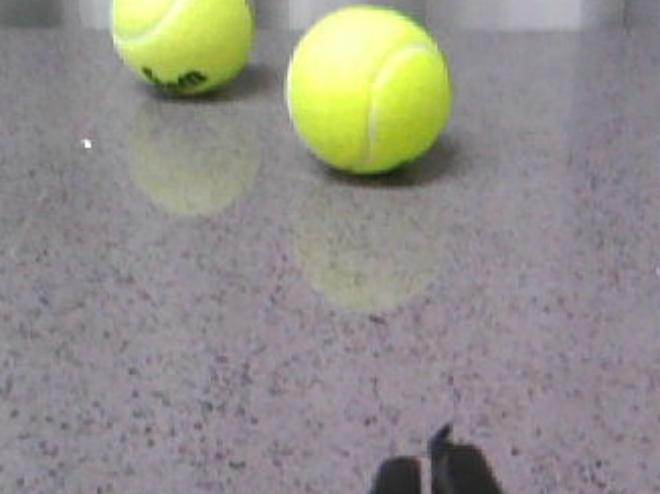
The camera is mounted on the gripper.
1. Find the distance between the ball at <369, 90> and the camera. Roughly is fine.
Roughly 15 in from the viewpoint.
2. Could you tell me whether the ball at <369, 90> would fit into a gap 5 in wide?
yes
